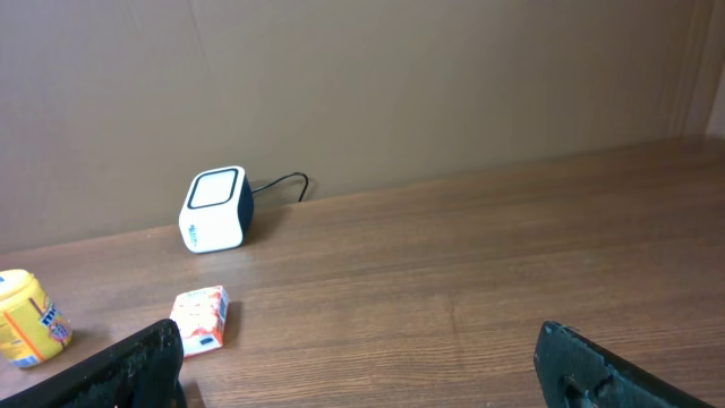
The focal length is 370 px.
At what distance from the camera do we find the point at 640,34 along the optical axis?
1.783ft

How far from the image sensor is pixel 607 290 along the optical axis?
0.332 metres

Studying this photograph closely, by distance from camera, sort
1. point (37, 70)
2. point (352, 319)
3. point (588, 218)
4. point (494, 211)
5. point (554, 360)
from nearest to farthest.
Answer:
point (554, 360)
point (352, 319)
point (588, 218)
point (494, 211)
point (37, 70)

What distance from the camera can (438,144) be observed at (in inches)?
24.38

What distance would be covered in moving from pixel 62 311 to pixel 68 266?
0.147m

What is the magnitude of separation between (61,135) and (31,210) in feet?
0.562

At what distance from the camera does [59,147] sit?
24.35 inches

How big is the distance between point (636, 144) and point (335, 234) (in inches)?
20.15

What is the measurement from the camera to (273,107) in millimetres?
593

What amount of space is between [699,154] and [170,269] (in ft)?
2.558

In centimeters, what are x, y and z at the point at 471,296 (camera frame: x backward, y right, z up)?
(-35.9, 11.1, -9.1)

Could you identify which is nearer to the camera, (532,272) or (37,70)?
(532,272)

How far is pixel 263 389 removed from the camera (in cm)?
30.8

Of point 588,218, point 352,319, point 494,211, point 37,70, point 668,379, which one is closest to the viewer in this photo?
point 668,379

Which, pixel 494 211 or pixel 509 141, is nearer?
pixel 494 211

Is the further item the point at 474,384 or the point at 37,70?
the point at 37,70

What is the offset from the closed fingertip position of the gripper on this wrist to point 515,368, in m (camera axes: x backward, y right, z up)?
(-0.186, 0.121, -0.093)

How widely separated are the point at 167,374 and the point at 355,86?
54.2 centimetres

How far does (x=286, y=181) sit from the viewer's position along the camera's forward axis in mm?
648

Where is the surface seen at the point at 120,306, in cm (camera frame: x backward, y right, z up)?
(-45.9, -30.1, -13.1)

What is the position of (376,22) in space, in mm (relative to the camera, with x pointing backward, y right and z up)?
(-539, 26, 266)

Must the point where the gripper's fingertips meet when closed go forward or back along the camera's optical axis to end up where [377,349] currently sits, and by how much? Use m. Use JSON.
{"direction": "forward", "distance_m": 0.229}

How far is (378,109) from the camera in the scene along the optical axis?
0.594 metres

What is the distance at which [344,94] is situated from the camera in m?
0.585

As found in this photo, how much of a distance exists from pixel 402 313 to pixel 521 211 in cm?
23.1

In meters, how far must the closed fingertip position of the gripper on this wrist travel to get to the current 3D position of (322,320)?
0.289

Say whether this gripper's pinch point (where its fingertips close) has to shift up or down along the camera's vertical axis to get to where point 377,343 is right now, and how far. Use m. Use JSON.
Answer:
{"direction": "down", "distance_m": 0.091}
